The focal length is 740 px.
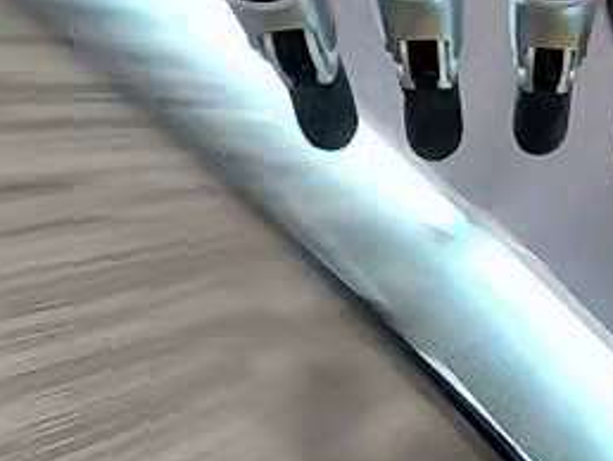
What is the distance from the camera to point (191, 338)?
85.8 cm

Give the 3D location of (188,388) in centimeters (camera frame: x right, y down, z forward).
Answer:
(-11.9, 16.5, 79.9)

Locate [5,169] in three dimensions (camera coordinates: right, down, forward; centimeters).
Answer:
(-32.2, -5.9, 94.0)

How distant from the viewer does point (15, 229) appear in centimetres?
87.7

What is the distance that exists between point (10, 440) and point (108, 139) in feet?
1.586

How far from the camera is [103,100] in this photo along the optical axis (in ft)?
3.665

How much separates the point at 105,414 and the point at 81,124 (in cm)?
45.1

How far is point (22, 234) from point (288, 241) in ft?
1.084

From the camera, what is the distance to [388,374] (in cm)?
94.5

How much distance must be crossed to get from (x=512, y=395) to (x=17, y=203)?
0.649 meters

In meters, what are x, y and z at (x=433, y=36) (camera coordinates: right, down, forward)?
(0.031, -0.046, 0.186)

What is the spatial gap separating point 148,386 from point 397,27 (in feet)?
2.149

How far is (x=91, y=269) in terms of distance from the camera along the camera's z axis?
0.875 metres

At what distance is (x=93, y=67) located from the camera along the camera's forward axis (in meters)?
1.167

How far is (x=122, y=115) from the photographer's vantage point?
111.3 centimetres

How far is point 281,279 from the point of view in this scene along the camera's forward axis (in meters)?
1.003

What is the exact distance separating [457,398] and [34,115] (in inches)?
24.78

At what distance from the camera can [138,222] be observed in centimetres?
96.8
